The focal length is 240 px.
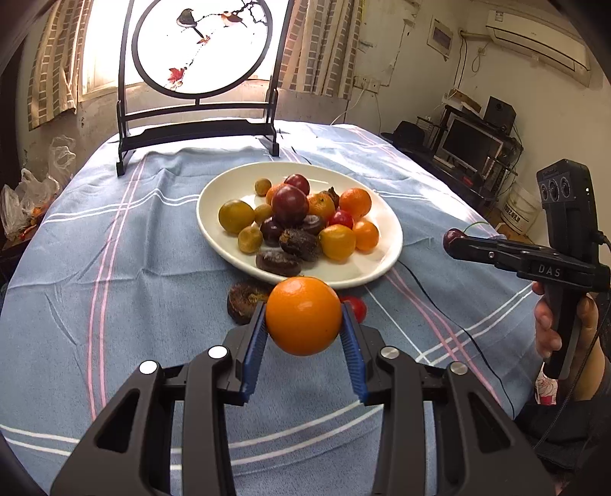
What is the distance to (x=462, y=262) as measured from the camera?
30.8 cm

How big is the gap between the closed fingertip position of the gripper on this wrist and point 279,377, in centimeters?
7.2

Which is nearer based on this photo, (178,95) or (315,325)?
(315,325)

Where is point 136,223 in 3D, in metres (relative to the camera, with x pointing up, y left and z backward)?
(0.034, 0.214, -0.245)

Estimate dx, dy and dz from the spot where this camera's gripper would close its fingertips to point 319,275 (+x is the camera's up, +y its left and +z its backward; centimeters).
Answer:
(1.0, -1.8, -10.9)

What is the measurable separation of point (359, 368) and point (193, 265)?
0.200 m

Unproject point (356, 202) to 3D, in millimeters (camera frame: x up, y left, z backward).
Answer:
(64, -71, -304)

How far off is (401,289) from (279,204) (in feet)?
0.547

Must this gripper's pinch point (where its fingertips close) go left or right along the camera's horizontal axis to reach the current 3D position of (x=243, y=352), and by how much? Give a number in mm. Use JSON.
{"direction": "left", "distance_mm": 22}

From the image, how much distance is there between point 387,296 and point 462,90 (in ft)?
6.163

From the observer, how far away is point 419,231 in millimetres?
334

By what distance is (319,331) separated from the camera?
98 mm

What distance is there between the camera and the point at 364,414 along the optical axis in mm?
145

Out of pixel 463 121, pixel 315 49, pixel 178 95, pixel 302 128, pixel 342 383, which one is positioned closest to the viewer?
pixel 342 383

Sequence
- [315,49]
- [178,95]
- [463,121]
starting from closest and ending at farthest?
[178,95] < [315,49] < [463,121]

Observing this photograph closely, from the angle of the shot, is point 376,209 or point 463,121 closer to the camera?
point 376,209

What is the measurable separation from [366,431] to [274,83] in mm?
605

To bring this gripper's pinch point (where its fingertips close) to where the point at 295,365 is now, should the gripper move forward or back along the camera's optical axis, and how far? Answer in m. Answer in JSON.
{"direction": "forward", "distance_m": 0.040}

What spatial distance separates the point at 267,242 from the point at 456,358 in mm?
240

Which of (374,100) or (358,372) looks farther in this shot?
(374,100)

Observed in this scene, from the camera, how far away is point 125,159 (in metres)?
0.353

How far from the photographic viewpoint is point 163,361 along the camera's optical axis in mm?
145

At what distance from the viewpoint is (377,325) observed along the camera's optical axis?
0.210 metres

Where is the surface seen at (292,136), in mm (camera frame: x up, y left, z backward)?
(327, 30, -614)

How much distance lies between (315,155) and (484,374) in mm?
528

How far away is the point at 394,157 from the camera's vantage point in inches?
24.64

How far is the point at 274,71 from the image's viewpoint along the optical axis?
1.337ft
